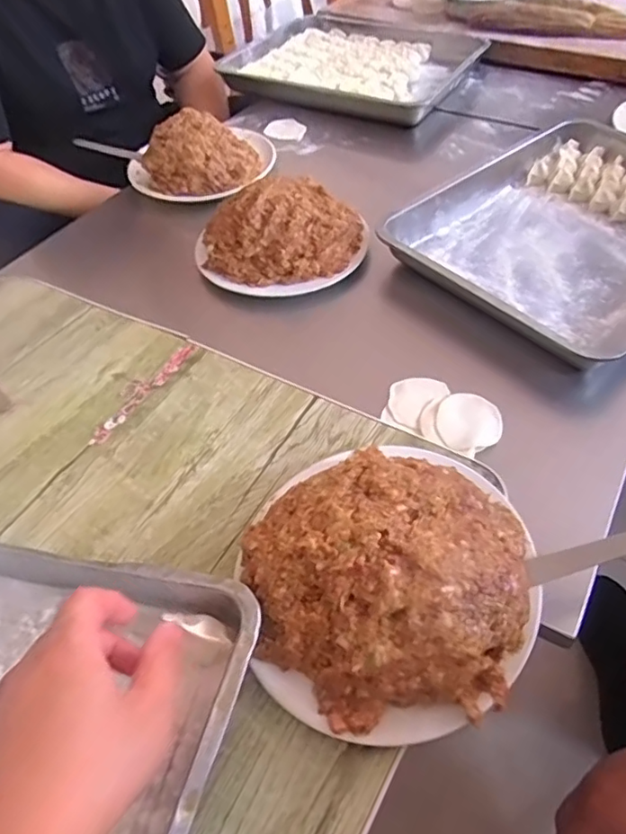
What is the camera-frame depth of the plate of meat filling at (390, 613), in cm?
40.1
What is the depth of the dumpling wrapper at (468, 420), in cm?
55.6
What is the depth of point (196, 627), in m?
0.368
